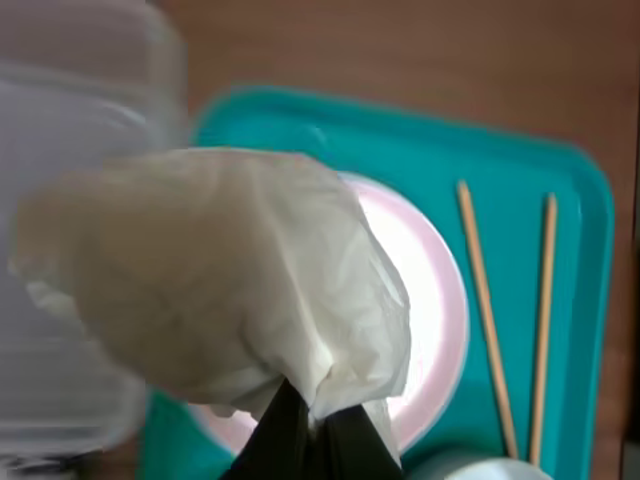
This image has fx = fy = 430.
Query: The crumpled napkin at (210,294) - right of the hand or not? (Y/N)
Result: N.
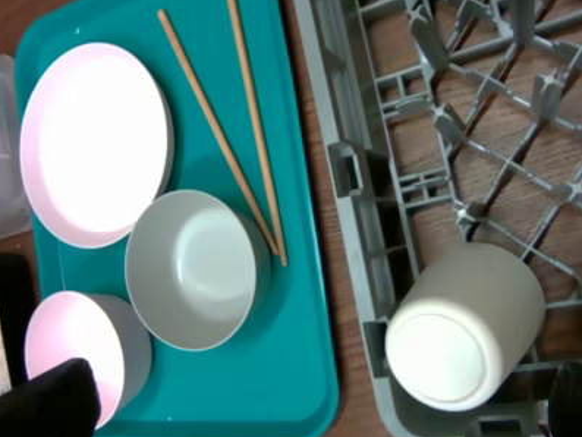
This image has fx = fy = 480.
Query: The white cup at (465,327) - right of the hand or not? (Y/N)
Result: Y.
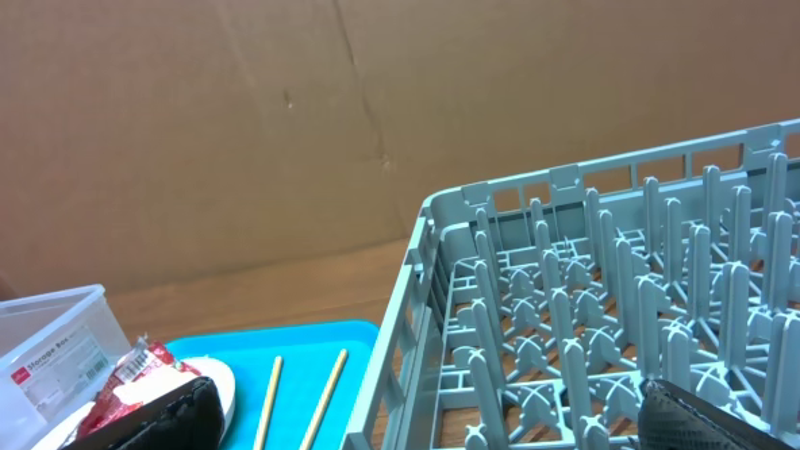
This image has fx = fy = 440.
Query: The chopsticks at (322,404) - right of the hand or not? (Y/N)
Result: N.
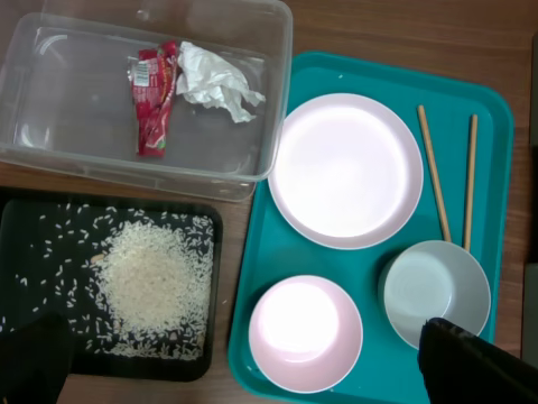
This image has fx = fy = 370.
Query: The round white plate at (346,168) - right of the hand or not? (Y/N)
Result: Y.
